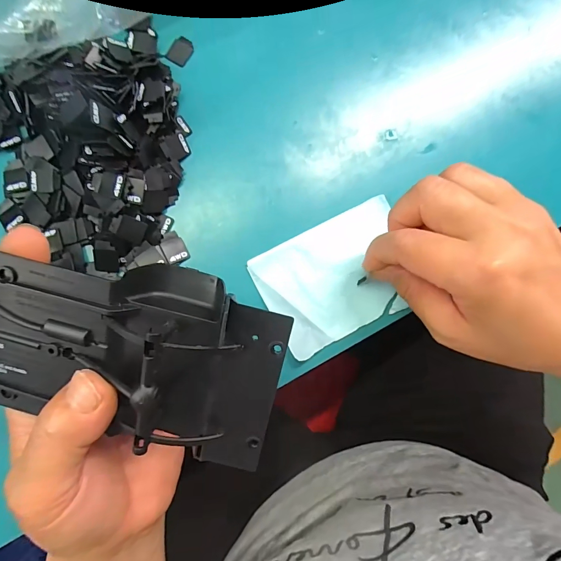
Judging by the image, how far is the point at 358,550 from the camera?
0.632 feet

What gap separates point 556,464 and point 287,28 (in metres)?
1.125

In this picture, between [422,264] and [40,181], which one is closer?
[422,264]

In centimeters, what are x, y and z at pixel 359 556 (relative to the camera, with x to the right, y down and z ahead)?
(4.2, 14.5, 18.9)

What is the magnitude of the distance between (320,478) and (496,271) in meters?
0.239

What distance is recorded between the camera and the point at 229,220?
22.8 cm

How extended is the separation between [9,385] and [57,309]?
4.3cm

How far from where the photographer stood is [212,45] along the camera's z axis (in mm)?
240

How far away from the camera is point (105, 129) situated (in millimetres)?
198

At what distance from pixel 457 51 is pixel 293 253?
7.51 inches

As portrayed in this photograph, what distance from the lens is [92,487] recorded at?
0.145m

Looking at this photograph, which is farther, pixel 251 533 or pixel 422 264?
pixel 251 533

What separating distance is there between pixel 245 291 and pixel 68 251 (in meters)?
0.107

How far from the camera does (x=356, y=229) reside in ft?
0.762

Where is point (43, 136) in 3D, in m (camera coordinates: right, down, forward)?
(-0.137, -0.083, 0.209)

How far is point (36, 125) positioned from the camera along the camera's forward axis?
21.0 cm

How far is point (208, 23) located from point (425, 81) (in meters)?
0.154

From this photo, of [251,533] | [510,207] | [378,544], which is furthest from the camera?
[251,533]

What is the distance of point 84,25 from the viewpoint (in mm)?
222

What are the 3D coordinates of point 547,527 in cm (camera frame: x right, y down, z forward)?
(12.9, 11.9, 17.4)

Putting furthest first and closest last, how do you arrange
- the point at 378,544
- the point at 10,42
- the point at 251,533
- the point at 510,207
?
the point at 251,533, the point at 10,42, the point at 378,544, the point at 510,207

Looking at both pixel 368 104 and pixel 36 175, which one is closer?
pixel 36 175

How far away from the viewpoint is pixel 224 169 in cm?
23.3
